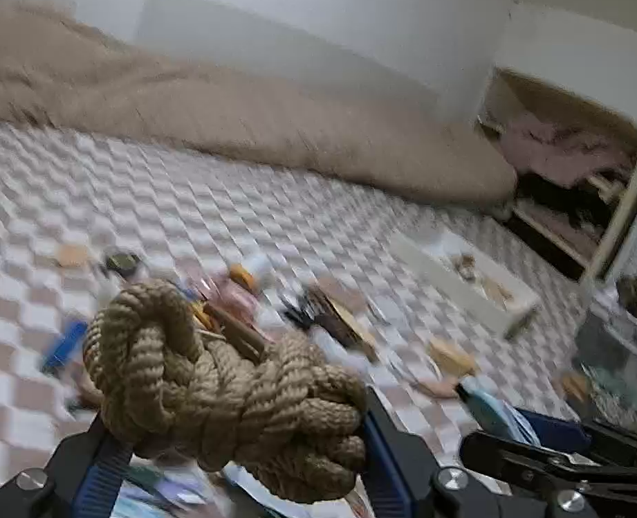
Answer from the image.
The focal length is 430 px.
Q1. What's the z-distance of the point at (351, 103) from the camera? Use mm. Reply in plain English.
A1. I'd estimate 1304 mm.

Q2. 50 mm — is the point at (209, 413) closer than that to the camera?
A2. no

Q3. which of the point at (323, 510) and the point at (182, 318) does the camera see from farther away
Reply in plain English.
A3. The point at (323, 510), I'd say.

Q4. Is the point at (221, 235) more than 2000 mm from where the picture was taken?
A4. no

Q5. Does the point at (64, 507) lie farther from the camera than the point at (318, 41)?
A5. no

